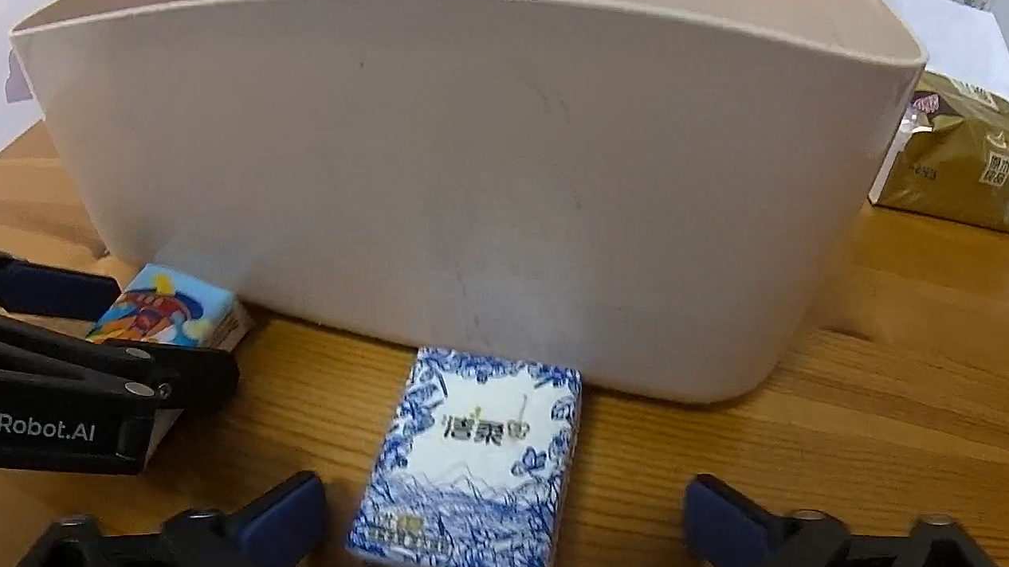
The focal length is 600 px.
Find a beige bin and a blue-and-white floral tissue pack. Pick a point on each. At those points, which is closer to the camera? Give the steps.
Beige bin: at (596, 141), depth ≈ 10.8 cm
Blue-and-white floral tissue pack: at (468, 486), depth ≈ 13.6 cm
Depths: 10.8 < 13.6
Closer: beige bin
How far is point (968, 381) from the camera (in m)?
0.19
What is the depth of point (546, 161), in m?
0.12
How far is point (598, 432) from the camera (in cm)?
17.3
